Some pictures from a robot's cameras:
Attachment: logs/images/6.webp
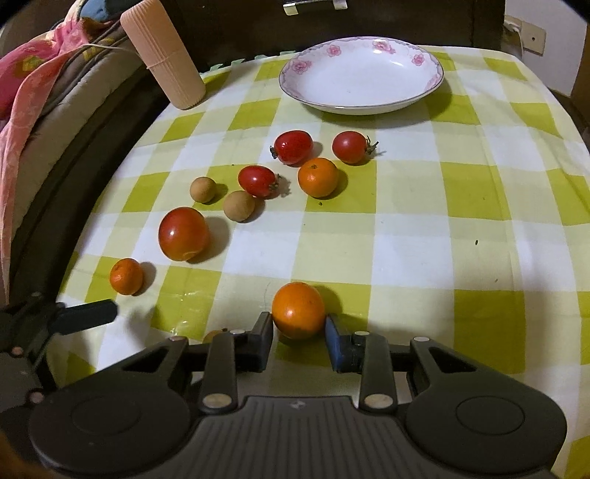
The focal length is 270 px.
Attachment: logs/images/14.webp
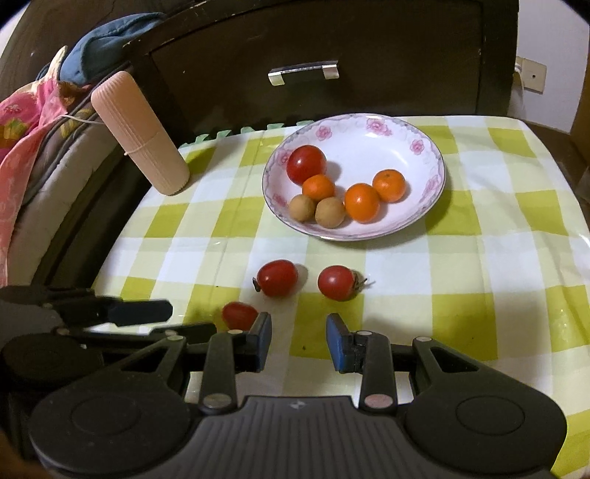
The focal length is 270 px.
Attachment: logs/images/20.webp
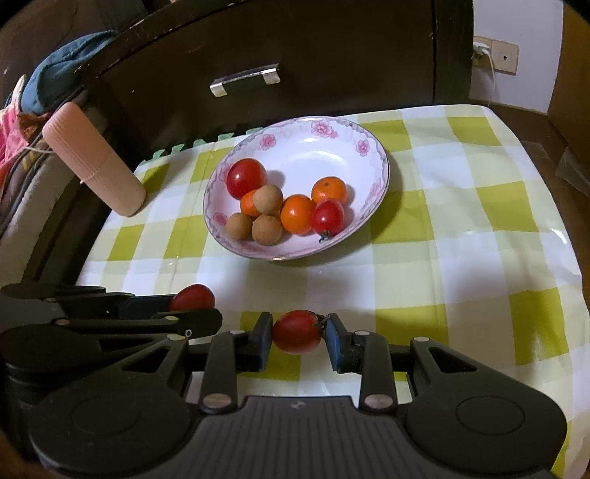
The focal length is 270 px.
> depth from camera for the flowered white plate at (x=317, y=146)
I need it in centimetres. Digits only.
29.0
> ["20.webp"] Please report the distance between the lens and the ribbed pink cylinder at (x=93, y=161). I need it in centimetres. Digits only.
25.2
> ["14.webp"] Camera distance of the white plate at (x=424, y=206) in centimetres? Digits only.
20.9
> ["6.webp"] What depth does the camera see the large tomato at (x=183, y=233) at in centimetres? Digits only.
19.2
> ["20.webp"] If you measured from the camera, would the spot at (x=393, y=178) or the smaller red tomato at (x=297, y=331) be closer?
smaller red tomato at (x=297, y=331)
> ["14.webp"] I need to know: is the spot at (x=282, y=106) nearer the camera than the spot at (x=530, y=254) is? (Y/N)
N.
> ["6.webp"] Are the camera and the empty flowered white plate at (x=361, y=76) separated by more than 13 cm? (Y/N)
Y.
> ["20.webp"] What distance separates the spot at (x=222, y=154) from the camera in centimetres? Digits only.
34.8
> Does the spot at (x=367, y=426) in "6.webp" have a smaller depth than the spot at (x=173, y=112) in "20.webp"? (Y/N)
Y.
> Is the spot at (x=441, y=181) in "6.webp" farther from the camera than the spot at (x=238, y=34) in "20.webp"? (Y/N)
N.
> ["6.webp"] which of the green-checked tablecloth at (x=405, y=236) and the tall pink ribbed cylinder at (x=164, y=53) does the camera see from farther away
tall pink ribbed cylinder
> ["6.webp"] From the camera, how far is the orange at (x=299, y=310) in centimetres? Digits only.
13.5
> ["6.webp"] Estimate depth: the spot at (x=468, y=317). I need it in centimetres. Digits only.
14.9
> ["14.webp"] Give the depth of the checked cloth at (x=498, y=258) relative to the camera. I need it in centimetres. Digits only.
19.6
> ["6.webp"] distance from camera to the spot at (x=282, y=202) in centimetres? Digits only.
22.6
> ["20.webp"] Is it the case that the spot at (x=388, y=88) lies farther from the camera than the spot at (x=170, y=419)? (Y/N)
Y.
